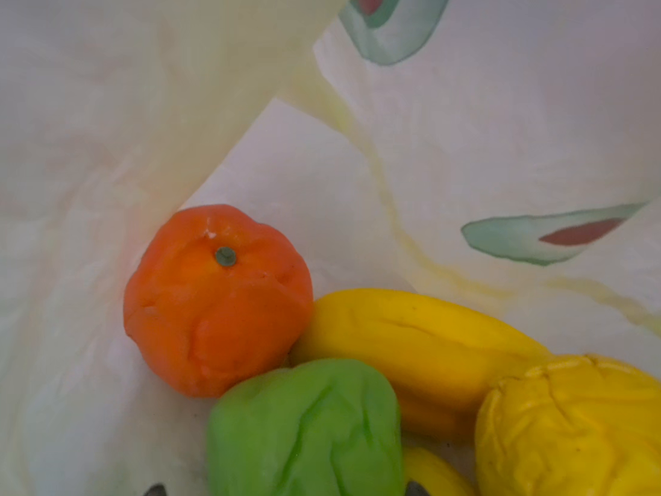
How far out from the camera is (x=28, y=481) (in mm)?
133

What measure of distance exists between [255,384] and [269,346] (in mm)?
16

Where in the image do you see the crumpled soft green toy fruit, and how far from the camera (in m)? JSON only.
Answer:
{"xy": [306, 488], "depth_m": 0.108}

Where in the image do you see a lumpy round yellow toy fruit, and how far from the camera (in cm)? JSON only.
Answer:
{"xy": [607, 481], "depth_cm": 11.1}

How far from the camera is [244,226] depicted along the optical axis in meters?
0.154

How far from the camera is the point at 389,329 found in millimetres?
172

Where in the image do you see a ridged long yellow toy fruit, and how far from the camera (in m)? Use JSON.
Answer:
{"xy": [419, 349], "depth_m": 0.169}

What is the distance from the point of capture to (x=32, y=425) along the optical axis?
5.67 inches

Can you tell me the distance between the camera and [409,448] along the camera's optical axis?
0.166m

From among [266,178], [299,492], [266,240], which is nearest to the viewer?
[299,492]

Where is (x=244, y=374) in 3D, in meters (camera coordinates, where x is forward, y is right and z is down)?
(0.138, -0.031, 0.042)

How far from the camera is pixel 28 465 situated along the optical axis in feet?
0.446

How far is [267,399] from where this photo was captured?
0.395 feet

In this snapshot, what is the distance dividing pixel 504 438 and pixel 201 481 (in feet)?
0.370

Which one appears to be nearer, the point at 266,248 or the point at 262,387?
the point at 262,387

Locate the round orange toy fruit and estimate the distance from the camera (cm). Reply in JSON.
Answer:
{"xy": [216, 309], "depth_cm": 13.4}

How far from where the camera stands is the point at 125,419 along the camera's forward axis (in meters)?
0.157

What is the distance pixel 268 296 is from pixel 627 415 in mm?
109

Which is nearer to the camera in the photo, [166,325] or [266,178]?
[166,325]

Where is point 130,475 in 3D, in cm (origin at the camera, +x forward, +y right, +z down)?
(14.5, -7.8, 8.3)

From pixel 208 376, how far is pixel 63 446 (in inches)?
2.69
